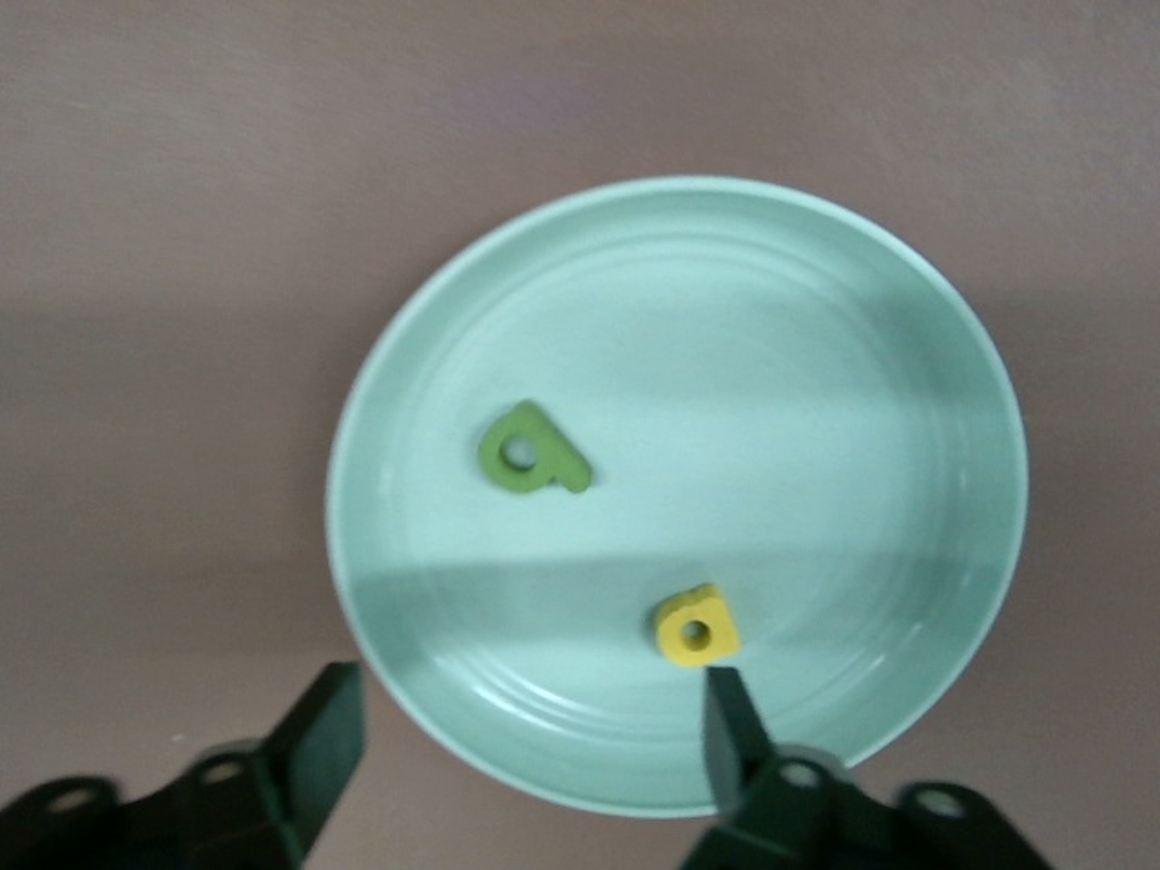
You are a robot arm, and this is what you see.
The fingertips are 3 in off the tabletop.
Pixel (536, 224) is 1 in above the tabletop.
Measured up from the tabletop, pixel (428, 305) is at 1 in.
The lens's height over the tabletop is 8 in.
